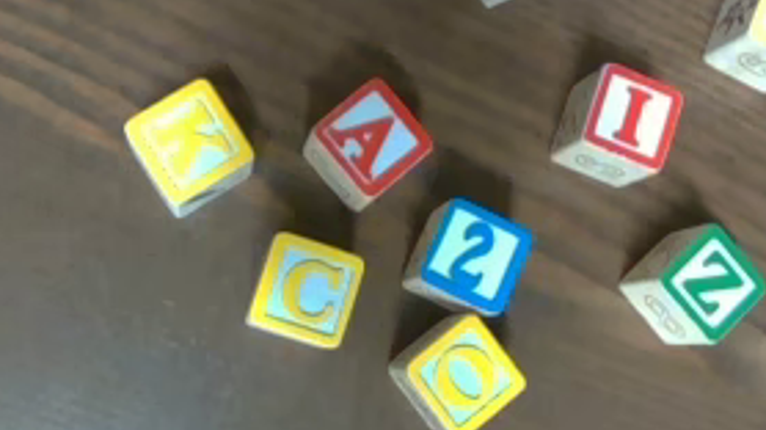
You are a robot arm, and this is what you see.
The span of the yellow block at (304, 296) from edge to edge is 0.030 meters.
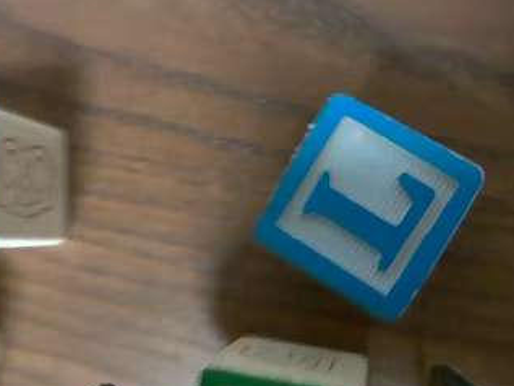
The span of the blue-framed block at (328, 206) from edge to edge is 0.031 meters.
